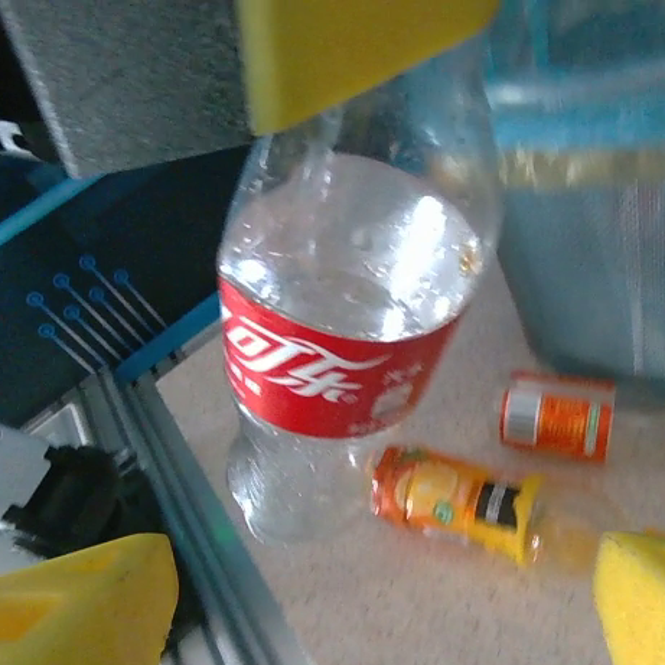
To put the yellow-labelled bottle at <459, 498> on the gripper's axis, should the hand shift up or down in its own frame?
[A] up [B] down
B
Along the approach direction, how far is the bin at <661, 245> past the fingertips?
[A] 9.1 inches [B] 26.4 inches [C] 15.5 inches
A
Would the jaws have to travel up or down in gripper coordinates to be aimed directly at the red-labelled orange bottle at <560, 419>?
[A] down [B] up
A
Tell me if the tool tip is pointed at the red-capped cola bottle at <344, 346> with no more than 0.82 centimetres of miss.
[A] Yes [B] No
B
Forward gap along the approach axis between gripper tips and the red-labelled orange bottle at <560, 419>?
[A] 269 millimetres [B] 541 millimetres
A
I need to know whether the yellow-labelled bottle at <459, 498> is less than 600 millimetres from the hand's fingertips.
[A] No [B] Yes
B
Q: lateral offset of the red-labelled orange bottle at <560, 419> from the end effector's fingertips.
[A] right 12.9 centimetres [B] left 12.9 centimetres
A
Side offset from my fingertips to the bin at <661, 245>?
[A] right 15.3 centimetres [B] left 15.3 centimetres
A
